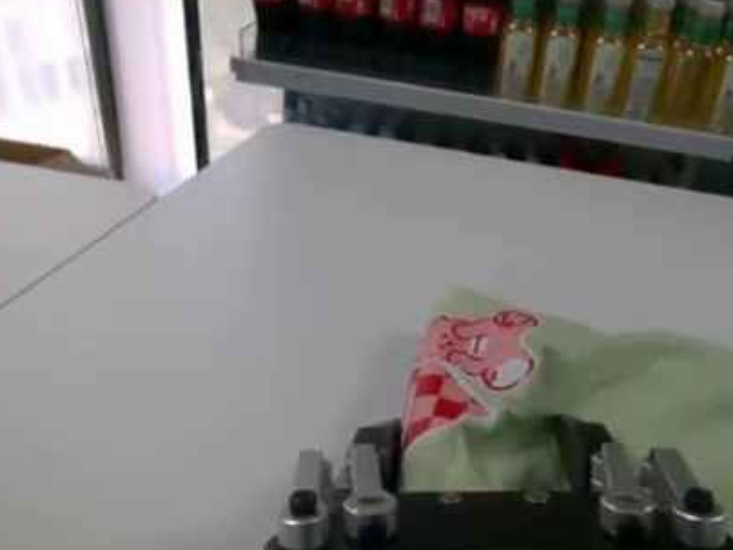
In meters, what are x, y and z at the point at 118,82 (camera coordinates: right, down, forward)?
(-0.715, -0.561, 1.870)

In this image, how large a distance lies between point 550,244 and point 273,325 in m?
0.200

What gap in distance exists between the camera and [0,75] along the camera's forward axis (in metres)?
1.955

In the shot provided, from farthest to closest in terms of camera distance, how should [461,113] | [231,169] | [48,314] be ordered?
[461,113]
[231,169]
[48,314]

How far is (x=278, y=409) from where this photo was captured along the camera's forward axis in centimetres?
25.3

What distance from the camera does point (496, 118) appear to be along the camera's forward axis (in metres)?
1.010

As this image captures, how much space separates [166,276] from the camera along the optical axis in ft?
1.091

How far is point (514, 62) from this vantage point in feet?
3.219

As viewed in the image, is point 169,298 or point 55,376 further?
point 169,298

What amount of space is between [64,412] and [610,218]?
371mm

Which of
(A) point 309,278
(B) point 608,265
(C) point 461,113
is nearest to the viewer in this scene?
(A) point 309,278

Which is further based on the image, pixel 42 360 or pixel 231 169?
pixel 231 169

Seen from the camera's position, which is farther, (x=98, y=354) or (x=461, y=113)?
(x=461, y=113)

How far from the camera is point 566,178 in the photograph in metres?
0.500

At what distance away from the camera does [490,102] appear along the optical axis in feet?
3.272

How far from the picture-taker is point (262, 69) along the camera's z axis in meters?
1.075

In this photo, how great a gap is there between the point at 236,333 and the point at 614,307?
0.683ft

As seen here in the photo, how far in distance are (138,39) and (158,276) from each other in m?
1.699

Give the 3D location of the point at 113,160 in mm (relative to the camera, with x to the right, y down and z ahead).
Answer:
(-781, -355, 1994)

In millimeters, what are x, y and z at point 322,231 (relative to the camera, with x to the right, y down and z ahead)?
(-27, -27, 390)

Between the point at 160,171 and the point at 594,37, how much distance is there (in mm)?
1466

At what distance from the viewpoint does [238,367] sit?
27.5cm

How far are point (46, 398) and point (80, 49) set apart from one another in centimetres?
187.8
